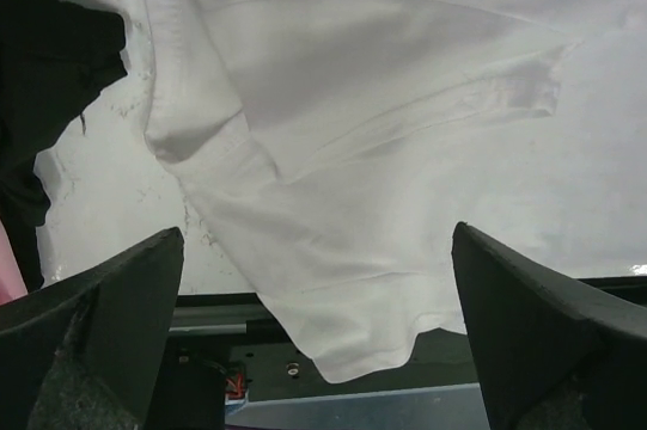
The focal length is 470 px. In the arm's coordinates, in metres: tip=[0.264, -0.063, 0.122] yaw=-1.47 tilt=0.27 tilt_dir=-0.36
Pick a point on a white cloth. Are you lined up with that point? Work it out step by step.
White cloth: at (368, 49)
Going straight down, the gripper lands at: (290, 83)
Offset right in the picture ≈ 0.041 m
Offset up in the picture ≈ 0.016 m
Picture right, in the arm's axes = (cos(yaw), sin(yaw)) = (cos(-1.47), sin(-1.47)) = (0.101, -0.995)
Picture up, in the arm's axes = (-sin(yaw), cos(yaw)) = (0.995, 0.101)
Move = offset right × picture right + offset up × picture up = 0.041 × (0.101, -0.995) + 0.016 × (0.995, 0.101) = (0.020, -0.039) m
Goal = tip + move = (0.264, -0.063) + (0.020, -0.039) = (0.284, -0.102) m
Length of the move = √(0.020² + (-0.039)²) = 0.044 m
Lined up (within 0.02 m)? 0.044 ≥ 0.02, so no
